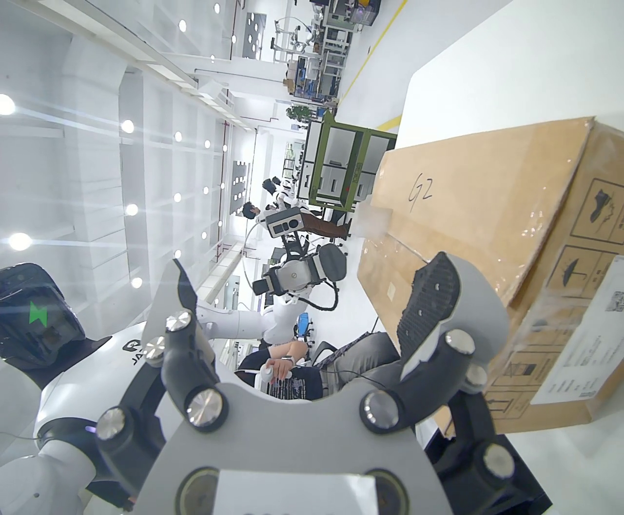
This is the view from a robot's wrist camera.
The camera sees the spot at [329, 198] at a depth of 2.1 m.
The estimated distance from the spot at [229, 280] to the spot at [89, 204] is 3.4 m.
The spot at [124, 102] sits 3.9 m from the camera.
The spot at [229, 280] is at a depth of 6.3 m.
